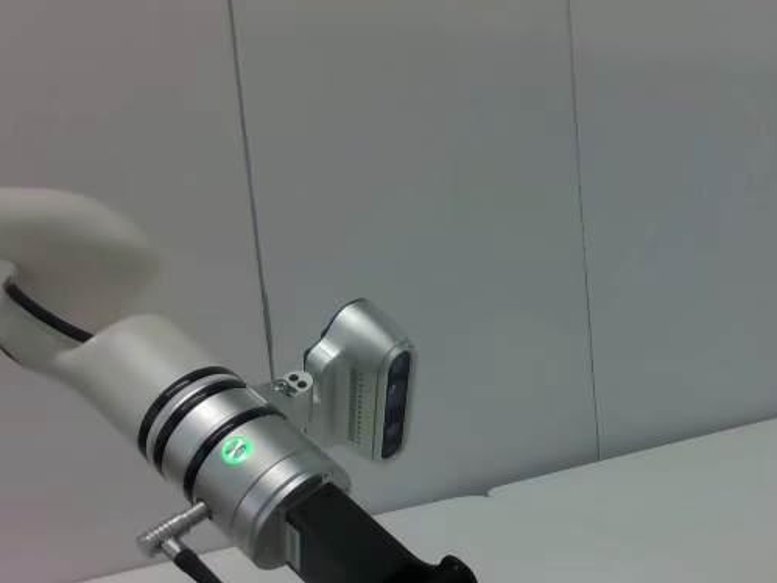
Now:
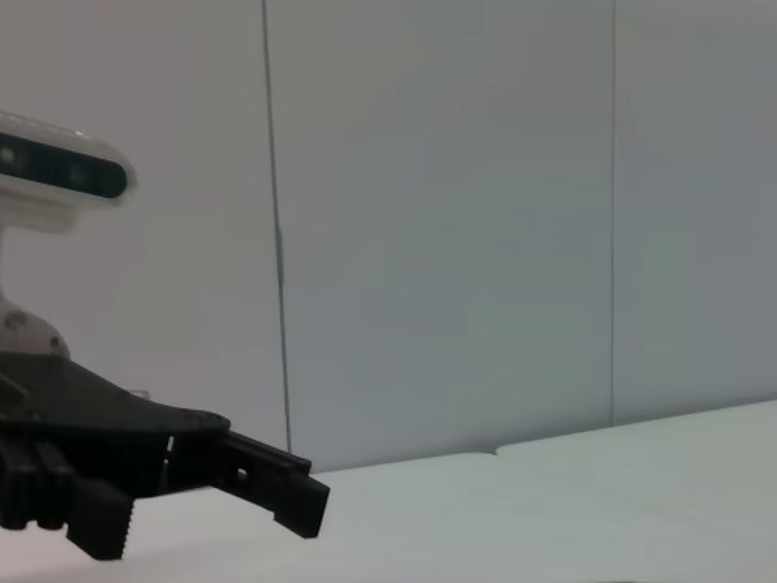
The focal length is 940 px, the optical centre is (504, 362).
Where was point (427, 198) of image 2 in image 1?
[404, 253]
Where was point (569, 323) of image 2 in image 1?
[550, 362]
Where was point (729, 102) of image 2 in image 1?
[687, 138]
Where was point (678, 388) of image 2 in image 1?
[661, 417]
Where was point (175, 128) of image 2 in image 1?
[157, 206]
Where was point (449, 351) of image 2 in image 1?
[436, 398]
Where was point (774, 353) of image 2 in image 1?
[751, 374]
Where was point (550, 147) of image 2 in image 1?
[519, 194]
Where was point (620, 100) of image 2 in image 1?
[582, 145]
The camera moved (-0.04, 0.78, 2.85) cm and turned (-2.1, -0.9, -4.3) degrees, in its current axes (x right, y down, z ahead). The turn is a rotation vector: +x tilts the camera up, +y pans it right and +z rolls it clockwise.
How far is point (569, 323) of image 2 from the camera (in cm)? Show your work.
In image 1: (550, 362)
Lens distortion: small
Corrected for the turn = (550, 362) rotated by (2.1, 0.9, 4.3) degrees = (566, 332)
Shift in y = 332 - 323 = 9 px, too small to triangulate
Depth by eye ≈ 104.3 cm
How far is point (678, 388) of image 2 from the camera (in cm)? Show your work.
In image 1: (661, 417)
Lens distortion: small
Corrected for the turn = (661, 417) rotated by (2.1, 0.9, 4.3) degrees = (673, 395)
Shift in y = 395 - 388 = 7 px, too small to triangulate
Depth by eye ≈ 114.8 cm
